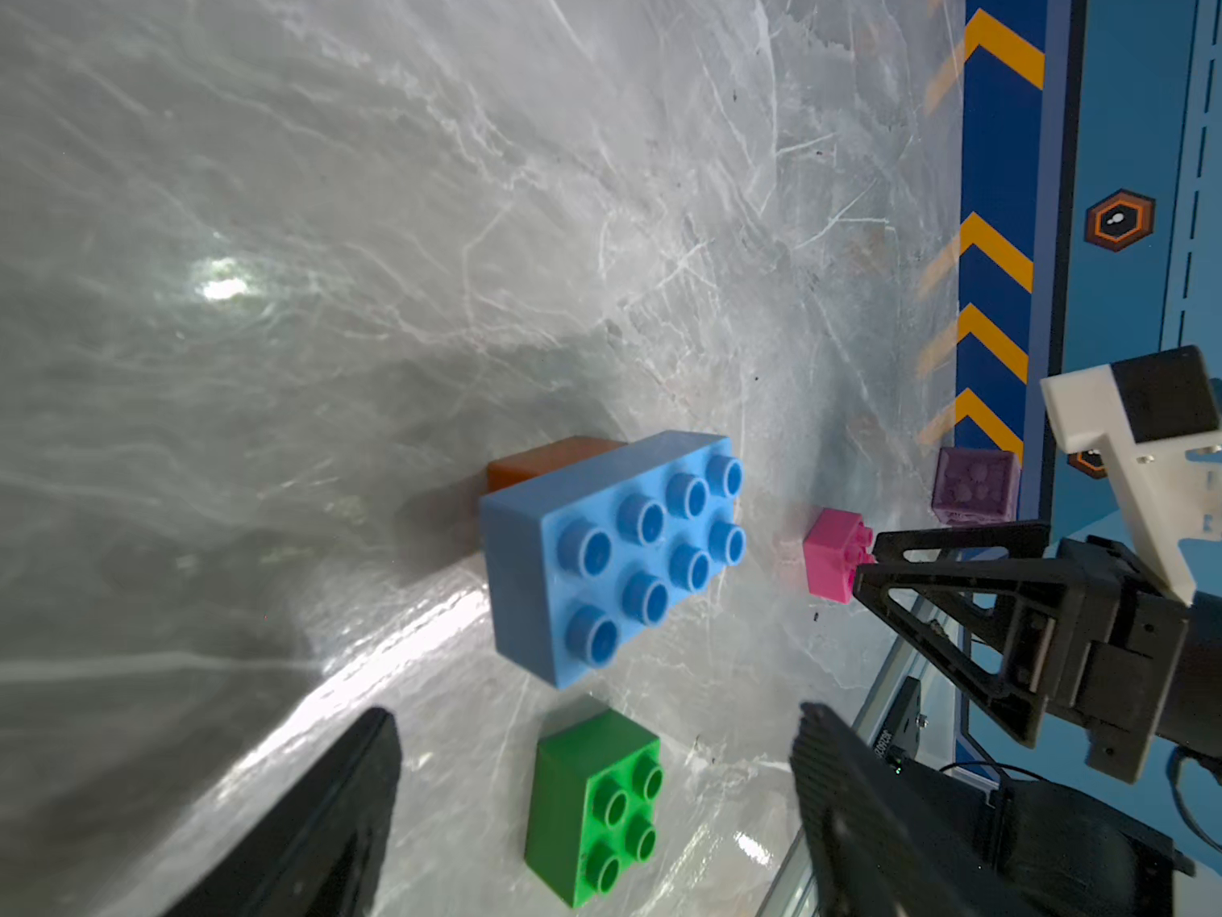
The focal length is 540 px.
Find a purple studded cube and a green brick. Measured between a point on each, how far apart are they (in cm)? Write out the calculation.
Purple studded cube: at (974, 486), depth ≈ 47.5 cm
Green brick: at (594, 805), depth ≈ 13.9 cm
Offset in the image plane ≈ 33.3 cm
Depth offset = 47.5 − 13.9 = 33.6 cm
Total distance = √(offset in the image plane² + depth offset²) = √(33.3² + 33.6²) = 47.3 cm
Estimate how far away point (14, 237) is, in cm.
7.2
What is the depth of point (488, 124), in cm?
12.3
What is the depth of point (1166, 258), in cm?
45.5
